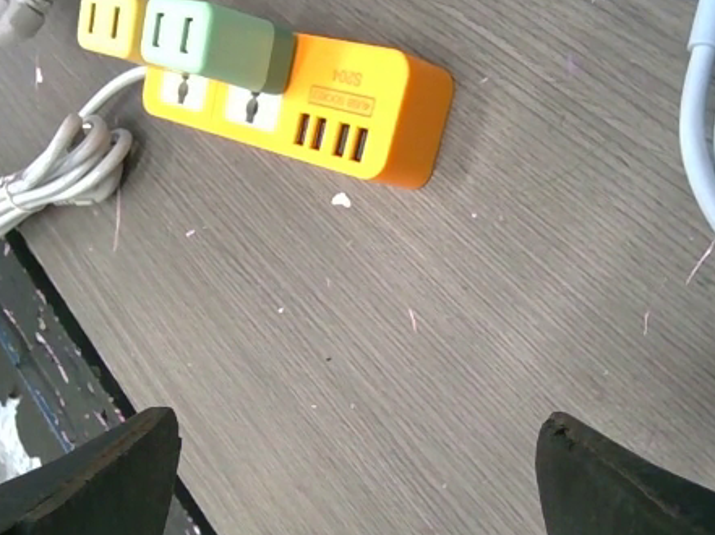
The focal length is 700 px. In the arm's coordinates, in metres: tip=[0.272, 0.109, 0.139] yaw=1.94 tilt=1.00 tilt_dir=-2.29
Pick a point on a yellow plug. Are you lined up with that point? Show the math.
Yellow plug: at (109, 7)
Where the gripper would land if lowered vertically: (567, 379)
Offset right in the image ≈ -0.165 m
Offset up in the image ≈ 0.150 m
Image right, in the arm's axes = (cos(yaw), sin(yaw)) = (cos(1.94), sin(1.94)) = (-0.361, 0.933)
Image up, in the arm's axes = (-sin(yaw), cos(yaw)) = (-0.933, -0.361)
Move = offset right · image right + offset up · image up = -0.165 · (-0.361, 0.933) + 0.150 · (-0.933, -0.361) = (-0.080, -0.208) m
Goal = tip + move = (0.272, 0.109) + (-0.080, -0.208) = (0.192, -0.099) m
Distance to move = √((-0.080)² + (-0.208)²) = 0.223 m
Lined up (within 0.02 m)? 0.223 ≥ 0.02, so no
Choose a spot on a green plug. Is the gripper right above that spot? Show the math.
Green plug: at (209, 41)
Where the gripper would land if lowered vertically: (567, 379)
Offset right in the image ≈ -0.105 m
Offset up in the image ≈ 0.122 m
Image right, in the arm's axes = (cos(yaw), sin(yaw)) = (cos(1.94), sin(1.94)) = (-0.361, 0.933)
Image up, in the arm's axes = (-sin(yaw), cos(yaw)) = (-0.933, -0.361)
Move = offset right · image right + offset up · image up = -0.105 · (-0.361, 0.933) + 0.122 · (-0.933, -0.361) = (-0.076, -0.142) m
Goal = tip + move = (0.272, 0.109) + (-0.076, -0.142) = (0.196, -0.033) m
Distance to move = √((-0.076)² + (-0.142)²) = 0.161 m
Lined up (within 0.02 m)? 0.161 ≥ 0.02, so no
